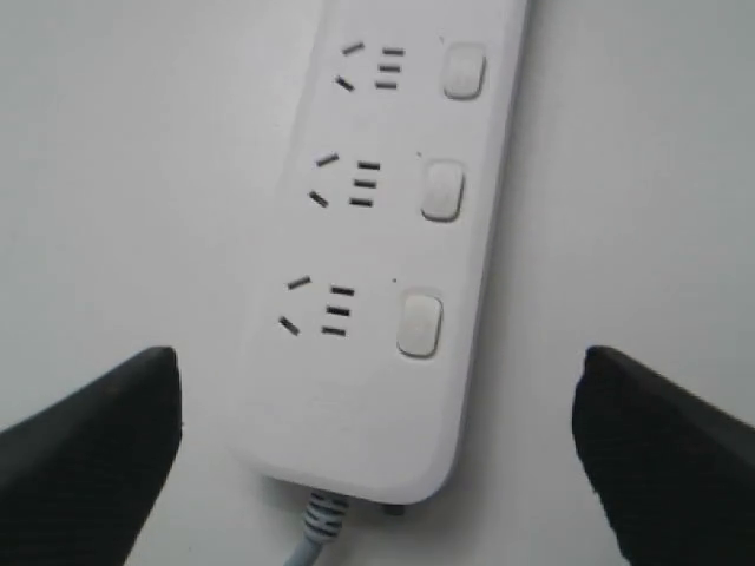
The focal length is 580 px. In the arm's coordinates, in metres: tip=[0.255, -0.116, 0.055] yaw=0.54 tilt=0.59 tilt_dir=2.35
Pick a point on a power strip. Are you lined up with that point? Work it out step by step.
Power strip: at (349, 394)
Going straight down, the gripper lands at: (406, 404)
Offset right in the image ≈ -0.016 m
Offset up in the image ≈ 0.003 m
Image right, in the arm's axes = (cos(yaw), sin(yaw)) = (cos(0.54), sin(0.54)) = (0.858, 0.514)
Image up, in the arm's axes = (-sin(yaw), cos(yaw)) = (-0.514, 0.858)
Move = offset right × image right + offset up × image up = -0.016 × (0.858, 0.514) + 0.003 × (-0.514, 0.858) = (-0.015, -0.006) m
Goal = tip + move = (0.255, -0.116) + (-0.015, -0.006) = (0.240, -0.122) m
Length of the move = √((-0.015)² + (-0.006)²) = 0.016 m
Lined up (within 0.02 m)? 0.016 < 0.02, so yes
